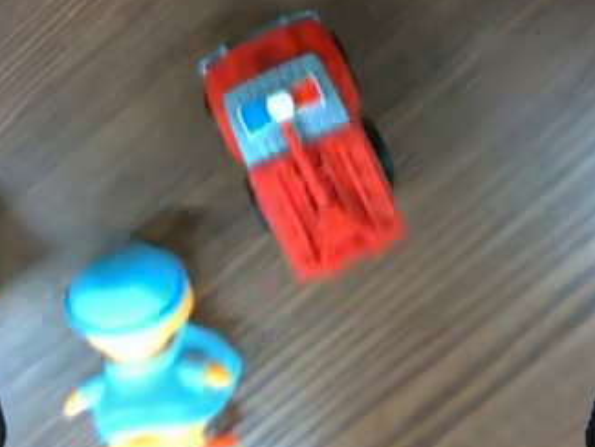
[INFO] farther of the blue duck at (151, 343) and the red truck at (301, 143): The blue duck
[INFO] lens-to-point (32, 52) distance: 27.4 centimeters
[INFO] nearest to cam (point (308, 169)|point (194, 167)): Point (308, 169)
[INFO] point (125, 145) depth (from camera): 28.3 centimeters
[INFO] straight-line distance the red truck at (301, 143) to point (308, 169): 0.9 centimeters
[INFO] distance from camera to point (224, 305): 30.0 centimeters
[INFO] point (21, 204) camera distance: 29.1 centimeters
